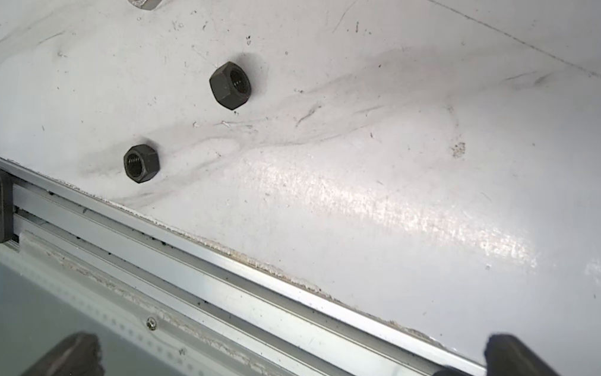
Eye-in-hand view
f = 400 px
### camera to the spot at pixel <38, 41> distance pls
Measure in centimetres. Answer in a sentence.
Relative to the camera, the spot at pixel <38, 41> sits at a depth of 33.1 cm.

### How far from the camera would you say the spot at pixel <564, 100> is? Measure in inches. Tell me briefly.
The depth of the spot at pixel <564, 100> is 6.9 in.

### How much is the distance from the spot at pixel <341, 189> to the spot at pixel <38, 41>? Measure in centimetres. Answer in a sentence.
The vector from the spot at pixel <341, 189> to the spot at pixel <38, 41> has a length of 29.5 cm.

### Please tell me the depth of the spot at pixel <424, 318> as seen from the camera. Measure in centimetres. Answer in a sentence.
The spot at pixel <424, 318> lies at roughly 23.2 cm from the camera.

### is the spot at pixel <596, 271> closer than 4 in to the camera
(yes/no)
no

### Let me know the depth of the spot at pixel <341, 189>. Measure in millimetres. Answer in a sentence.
The camera sees the spot at pixel <341, 189> at a depth of 235 mm.

